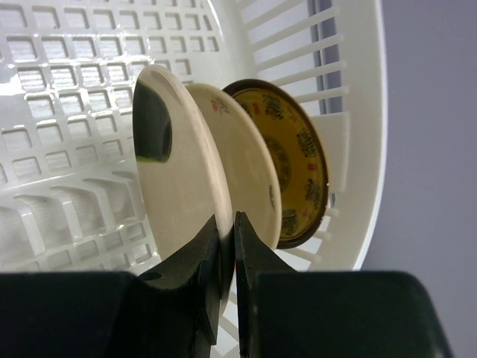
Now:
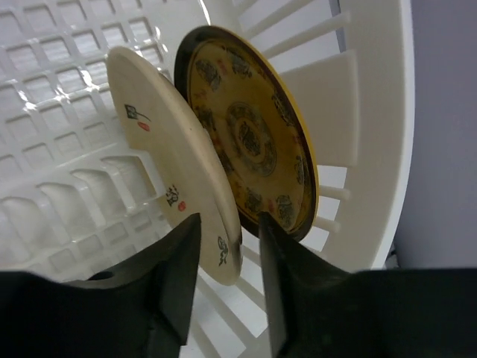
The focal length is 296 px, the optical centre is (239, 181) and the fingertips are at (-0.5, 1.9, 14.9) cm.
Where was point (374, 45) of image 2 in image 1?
[363, 111]
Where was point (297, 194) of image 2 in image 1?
[303, 208]
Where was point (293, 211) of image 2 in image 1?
[296, 221]
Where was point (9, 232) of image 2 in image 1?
[32, 226]
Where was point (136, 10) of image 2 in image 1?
[181, 53]
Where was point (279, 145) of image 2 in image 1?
[295, 170]
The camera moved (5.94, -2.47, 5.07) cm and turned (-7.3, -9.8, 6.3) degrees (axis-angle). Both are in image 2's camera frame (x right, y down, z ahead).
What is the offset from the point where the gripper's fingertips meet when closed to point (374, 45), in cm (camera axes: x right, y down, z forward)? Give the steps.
Same point in image 1: (363, 111)
Lens distortion: small
Without the rotation = (363, 111) rotated by (7.3, 9.8, -6.3) degrees = (423, 43)
Parallax in x = 423 - 374 = 49 px
Pixels from centre = 423 - 239 = 184 px
Depth = (focal length · move right - pixels from centre · move ahead) / parallax = (296 · 5.94 - 184 · 5.07) / 49 = (1758.24 - 932.88) / 49 = 825.36 / 49 = 16.8 cm
Right of the camera = (x - centre x) · depth / focal length = (374 - 239) · 16.8 / 296 = 7.7 cm
Down from the camera = (y - centre y) · depth / focal length = (45 - 181) · 16.8 / 296 = -7.7 cm
Offset = (right, down, depth) - fingertips = (7.7, -7.7, 16.8) - (-0.5, 1.9, 14.9) = (8.2, -9.6, 1.9) cm
Between the fingers? no
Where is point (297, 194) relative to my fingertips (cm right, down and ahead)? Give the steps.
Same point in image 1: (303, 208)
Lens distortion: small
Without the rotation = (303, 208) rotated by (7.3, 9.8, -6.3) degrees = (359, 160)
Parallax in x = 359 - 297 = 62 px
Pixels from centre = 359 - 239 = 120 px
Depth = (focal length · move right - pixels from centre · move ahead) / parallax = (296 · 5.94 - 120 · 5.07) / 62 = (1758.24 - 608.4) / 62 = 1149.84 / 62 = 18.5 cm
Right of the camera = (x - centre x) · depth / focal length = (297 - 239) · 18.5 / 296 = 3.6 cm
Down from the camera = (y - centre y) · depth / focal length = (194 - 181) · 18.5 / 296 = 0.8 cm
Offset = (right, down, depth) - fingertips = (3.6, 0.8, 18.5) - (-0.5, 1.9, 14.9) = (4.1, -1.1, 3.6) cm
Between the fingers? no
